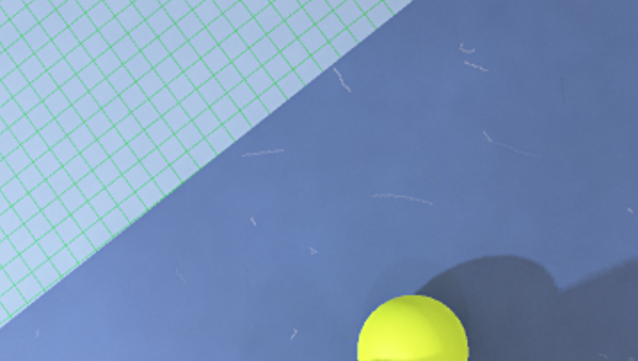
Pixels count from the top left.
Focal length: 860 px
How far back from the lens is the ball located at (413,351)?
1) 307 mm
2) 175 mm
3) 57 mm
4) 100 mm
1

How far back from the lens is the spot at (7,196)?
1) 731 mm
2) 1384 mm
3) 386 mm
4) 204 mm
3

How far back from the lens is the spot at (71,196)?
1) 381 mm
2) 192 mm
1

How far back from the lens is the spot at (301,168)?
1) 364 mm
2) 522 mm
1

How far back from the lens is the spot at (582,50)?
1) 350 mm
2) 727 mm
1

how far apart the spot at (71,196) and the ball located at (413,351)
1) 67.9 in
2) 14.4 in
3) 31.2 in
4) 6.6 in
4

